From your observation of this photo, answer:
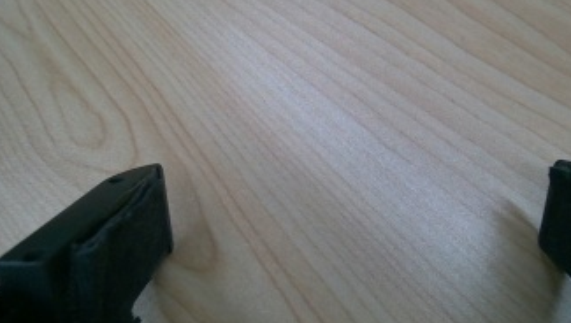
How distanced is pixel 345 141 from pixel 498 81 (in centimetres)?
5.3

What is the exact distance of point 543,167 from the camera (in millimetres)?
99

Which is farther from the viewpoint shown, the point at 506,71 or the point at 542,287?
the point at 506,71

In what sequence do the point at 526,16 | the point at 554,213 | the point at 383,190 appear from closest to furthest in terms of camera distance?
the point at 554,213 → the point at 383,190 → the point at 526,16

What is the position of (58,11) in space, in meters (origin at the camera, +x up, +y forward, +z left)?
(0.053, 0.138, 0.079)

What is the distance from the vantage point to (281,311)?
90 millimetres

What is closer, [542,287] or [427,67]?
[542,287]

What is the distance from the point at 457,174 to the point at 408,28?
2.11 inches

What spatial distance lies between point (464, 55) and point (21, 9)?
0.501ft

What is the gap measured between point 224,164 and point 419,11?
8.4 cm

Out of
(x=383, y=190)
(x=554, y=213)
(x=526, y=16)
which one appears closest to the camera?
(x=554, y=213)

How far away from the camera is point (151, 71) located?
12.4 centimetres

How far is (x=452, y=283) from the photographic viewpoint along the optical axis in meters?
0.089

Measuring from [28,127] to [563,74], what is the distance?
0.534ft

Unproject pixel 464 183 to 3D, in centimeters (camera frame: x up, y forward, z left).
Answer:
(-0.6, 9.9, -4.8)

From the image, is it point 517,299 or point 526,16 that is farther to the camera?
point 526,16

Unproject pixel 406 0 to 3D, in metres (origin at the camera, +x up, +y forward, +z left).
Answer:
(0.057, 0.129, -0.043)

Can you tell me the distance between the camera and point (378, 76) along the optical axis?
0.116m

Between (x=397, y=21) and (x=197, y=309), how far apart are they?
0.106 m

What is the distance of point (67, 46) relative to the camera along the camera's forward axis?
0.131 meters

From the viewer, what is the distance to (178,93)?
11.9 cm

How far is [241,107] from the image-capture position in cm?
11.5

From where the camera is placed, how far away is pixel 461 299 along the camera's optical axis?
0.287 ft
